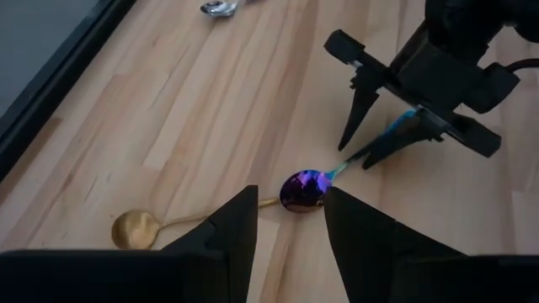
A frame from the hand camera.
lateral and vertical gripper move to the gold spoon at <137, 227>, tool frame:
Left: 13.7 centimetres; down: 9.8 centimetres.
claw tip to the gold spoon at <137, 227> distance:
20.7 centimetres.
